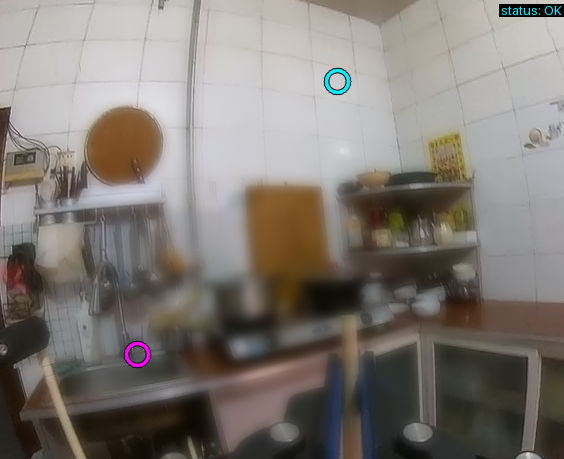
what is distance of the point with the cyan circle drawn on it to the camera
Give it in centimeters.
From the viewpoint of this photo, the point with the cyan circle drawn on it is 210 cm away.
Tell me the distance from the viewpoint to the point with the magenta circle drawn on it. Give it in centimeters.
The image puts the point with the magenta circle drawn on it at a depth of 134 cm.
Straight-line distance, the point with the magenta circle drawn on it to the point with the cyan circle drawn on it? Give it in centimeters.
In the real scene, the point with the magenta circle drawn on it and the point with the cyan circle drawn on it are separated by 185 cm, point to point.
